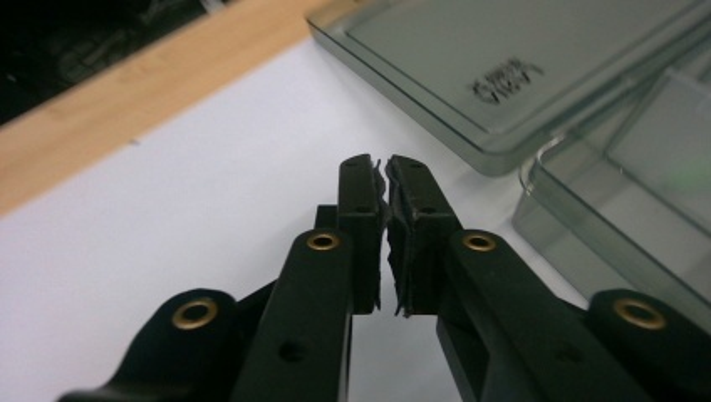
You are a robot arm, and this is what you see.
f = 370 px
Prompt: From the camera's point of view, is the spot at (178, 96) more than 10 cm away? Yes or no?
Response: yes

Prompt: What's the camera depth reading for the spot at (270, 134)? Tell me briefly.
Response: Estimated at 16.9 cm.

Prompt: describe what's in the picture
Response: A black two-fingered gripper with brass-coloured rings is closed over a white surface, with a clear plastic container and its lid at the right and a strip of light wood at the upper left.

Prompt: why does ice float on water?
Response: Ice is less dense than liquid water because water expands as it freezes.

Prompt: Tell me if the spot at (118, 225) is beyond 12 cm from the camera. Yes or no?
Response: yes

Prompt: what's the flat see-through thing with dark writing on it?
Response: A plastic lid

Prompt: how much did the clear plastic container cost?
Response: Can't tell its price from the photo.

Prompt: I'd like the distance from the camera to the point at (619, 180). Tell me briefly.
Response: 13.0 cm or so.

